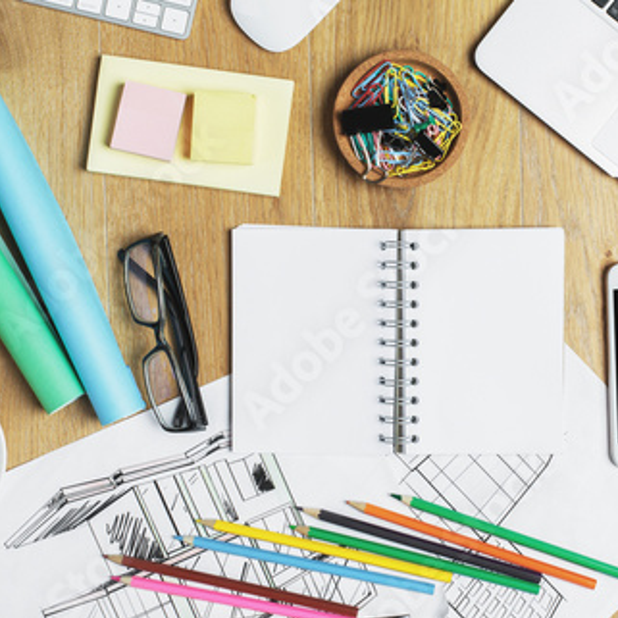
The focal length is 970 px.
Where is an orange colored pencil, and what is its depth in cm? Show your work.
Location: (472, 543)
Endpoints: (349, 501), (593, 584)
Span in the image = √((593 - 349)² + (584 - 501)²) = 258 px
True span ≈ 17.4 cm
Distance from the camera = focal length · true span / span in the image = 970 · 17.4 / 258 = 65.4 cm
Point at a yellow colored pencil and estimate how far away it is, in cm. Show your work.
Location: (328, 549)
Endpoints: (199, 520), (451, 578)
Span in the image = √((451 - 199)² + (578 - 520)²) = 259 px
True span ≈ 17.4 cm
Distance from the camera = focal length · true span / span in the image = 970 · 17.4 / 259 = 65.2 cm
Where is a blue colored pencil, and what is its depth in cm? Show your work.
Location: (309, 565)
Endpoints: (176, 538), (434, 590)
Span in the image = √((434 - 176)² + (590 - 538)²) = 263 px
True span ≈ 17.6 cm
Distance from the camera = focal length · true span / span in the image = 970 · 17.6 / 263 = 64.9 cm
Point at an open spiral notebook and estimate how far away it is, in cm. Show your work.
Location: (395, 341)
Endpoints: (233, 341), (561, 341)
Span in the image = 561 - 233 = 328 px
True span ≈ 21.8 cm
Distance from the camera = focal length · true span / span in the image = 970 · 21.8 / 328 = 64.5 cm
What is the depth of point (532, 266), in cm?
64.5
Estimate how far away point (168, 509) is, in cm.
64.9
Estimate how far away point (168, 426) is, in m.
0.64
